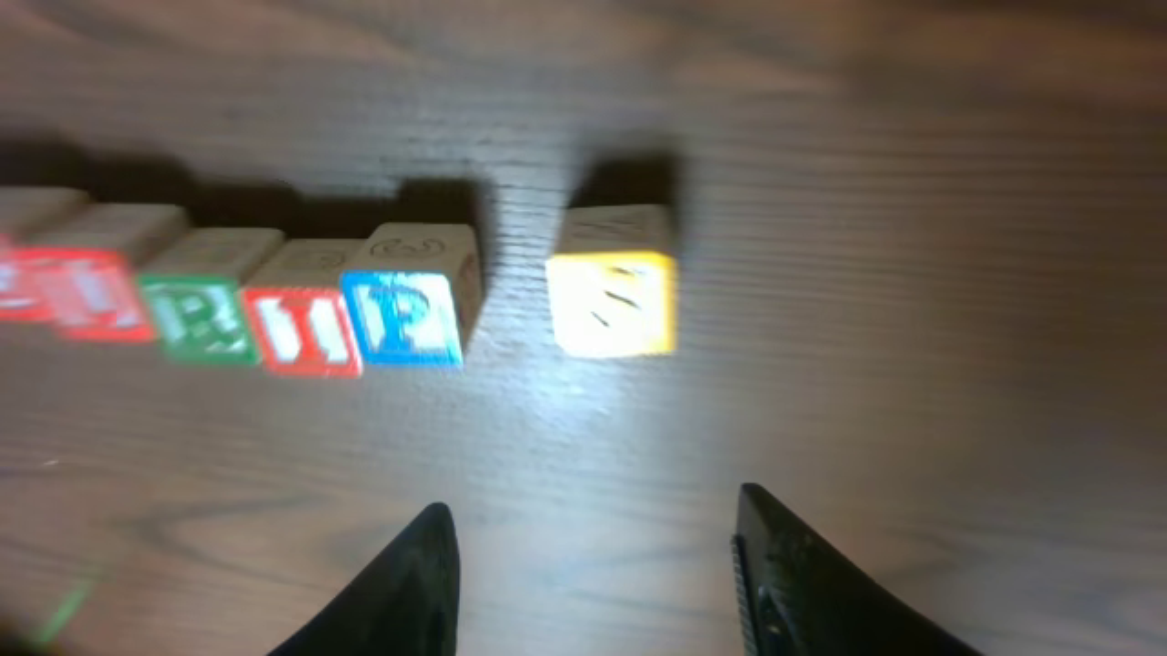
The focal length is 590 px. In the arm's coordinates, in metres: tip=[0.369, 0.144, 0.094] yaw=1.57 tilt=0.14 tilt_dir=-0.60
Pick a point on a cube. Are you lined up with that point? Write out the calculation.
Cube: pixel (609, 265)
Where the gripper would land: (599, 317)
Error right in the image ≈ 0.002 m
Error up in the image ≈ 0.016 m
Image right, in the arm's axes = (cos(yaw), sin(yaw)) = (cos(1.57), sin(1.57)) = (0.001, 1.000)
Image up, in the arm's axes = (-sin(yaw), cos(yaw)) = (-1.000, 0.001)
Move = error right × image right + error up × image up = 0.002 × (0.001, 1.000) + 0.016 × (-1.000, 0.001) = (-0.016, 0.002) m
Goal = tip + move = (0.369, 0.144) + (-0.016, 0.002) = (0.353, 0.146) m
Distance to move = √((-0.016)² + 0.002²) = 0.016 m
Lined up (within 0.02 m)? 0.016 < 0.02, so yes
